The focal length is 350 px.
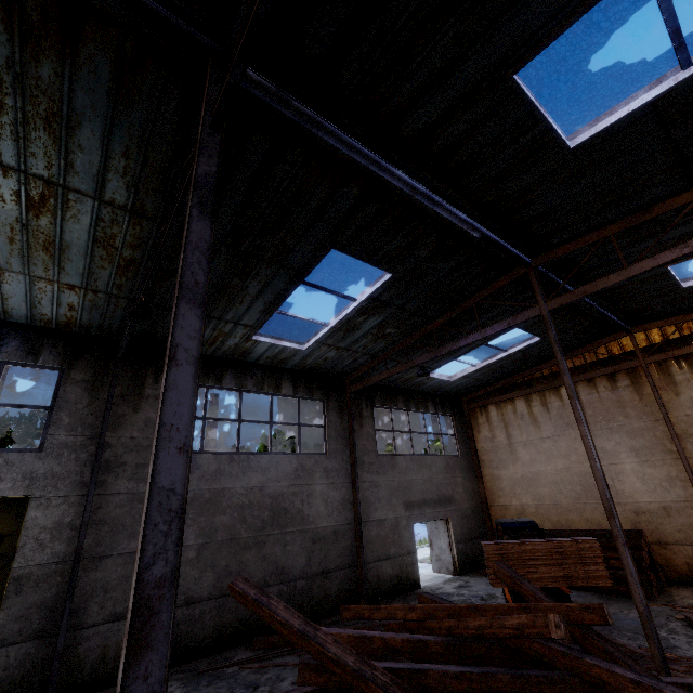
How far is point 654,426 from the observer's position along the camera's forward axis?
12609 millimetres

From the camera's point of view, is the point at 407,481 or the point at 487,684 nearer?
the point at 487,684

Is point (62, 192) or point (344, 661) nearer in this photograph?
point (344, 661)

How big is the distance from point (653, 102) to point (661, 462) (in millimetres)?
12490

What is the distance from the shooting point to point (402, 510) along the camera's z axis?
544 inches

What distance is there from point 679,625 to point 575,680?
6947mm

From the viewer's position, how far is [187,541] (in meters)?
9.12

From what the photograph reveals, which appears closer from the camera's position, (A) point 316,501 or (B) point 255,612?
(B) point 255,612

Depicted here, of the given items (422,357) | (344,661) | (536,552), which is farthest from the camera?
(422,357)

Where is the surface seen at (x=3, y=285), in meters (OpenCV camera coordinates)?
(-7.36, -1.31, 7.44)

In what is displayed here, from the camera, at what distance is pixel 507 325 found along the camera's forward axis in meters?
9.16

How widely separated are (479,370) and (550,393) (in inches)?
131

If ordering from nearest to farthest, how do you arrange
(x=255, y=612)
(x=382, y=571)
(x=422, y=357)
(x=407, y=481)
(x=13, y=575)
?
(x=255, y=612) → (x=13, y=575) → (x=422, y=357) → (x=382, y=571) → (x=407, y=481)

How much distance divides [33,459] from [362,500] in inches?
382

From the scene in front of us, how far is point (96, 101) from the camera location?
4707mm

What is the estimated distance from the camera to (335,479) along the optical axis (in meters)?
12.5

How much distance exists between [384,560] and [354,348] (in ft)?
25.5

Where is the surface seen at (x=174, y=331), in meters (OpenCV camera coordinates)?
(-1.39, -0.12, 2.80)

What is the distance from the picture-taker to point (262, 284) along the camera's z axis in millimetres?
8500

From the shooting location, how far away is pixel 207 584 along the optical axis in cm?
905

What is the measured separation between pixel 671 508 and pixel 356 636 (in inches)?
493

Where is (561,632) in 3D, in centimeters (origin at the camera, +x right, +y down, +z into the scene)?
(251, 334, 404)

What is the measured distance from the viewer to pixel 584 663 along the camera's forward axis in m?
4.49
